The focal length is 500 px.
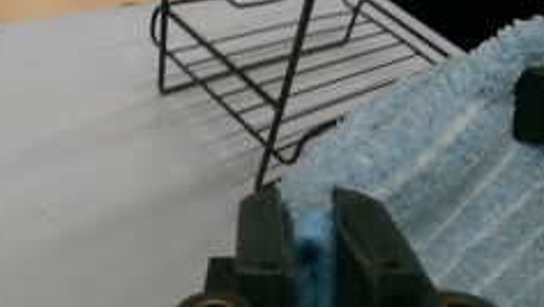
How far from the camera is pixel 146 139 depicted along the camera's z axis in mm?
311

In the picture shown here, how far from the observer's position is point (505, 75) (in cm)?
15.9

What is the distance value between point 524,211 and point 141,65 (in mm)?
279

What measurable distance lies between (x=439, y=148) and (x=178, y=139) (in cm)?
20.6

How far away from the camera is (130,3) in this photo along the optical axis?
468 mm

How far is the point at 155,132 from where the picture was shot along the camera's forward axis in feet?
1.04

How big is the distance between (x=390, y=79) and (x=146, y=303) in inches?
11.72

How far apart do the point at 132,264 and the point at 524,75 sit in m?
0.18

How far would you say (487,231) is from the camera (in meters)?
0.17

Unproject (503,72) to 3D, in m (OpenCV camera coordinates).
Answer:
(0.070, -0.024, 0.158)

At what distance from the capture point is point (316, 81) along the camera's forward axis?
0.41 m

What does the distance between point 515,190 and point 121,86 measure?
0.854 feet

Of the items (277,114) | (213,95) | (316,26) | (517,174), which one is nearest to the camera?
(517,174)

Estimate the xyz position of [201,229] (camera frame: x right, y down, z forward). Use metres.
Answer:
(-0.038, 0.041, 0.268)

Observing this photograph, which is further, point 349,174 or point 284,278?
point 349,174

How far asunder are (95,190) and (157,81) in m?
0.11

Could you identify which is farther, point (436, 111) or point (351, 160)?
point (436, 111)

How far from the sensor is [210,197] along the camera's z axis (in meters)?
0.29

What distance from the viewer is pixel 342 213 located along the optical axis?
0.09 metres

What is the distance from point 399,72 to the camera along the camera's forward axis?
453 millimetres

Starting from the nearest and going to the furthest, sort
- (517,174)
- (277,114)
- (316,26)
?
(517,174)
(277,114)
(316,26)

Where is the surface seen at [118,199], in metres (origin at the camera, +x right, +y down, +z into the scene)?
(-0.084, 0.025, 0.270)
